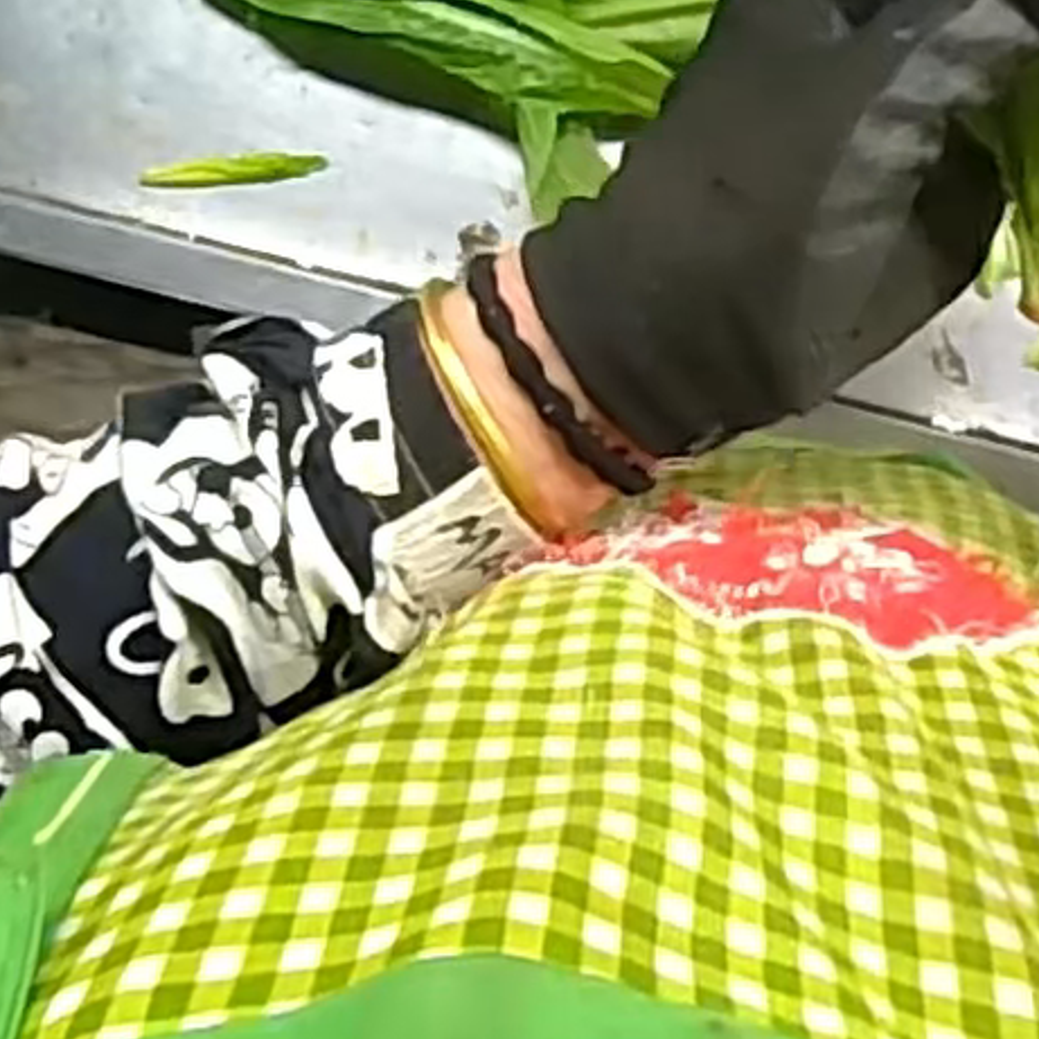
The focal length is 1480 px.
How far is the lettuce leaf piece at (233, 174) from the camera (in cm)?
51.3
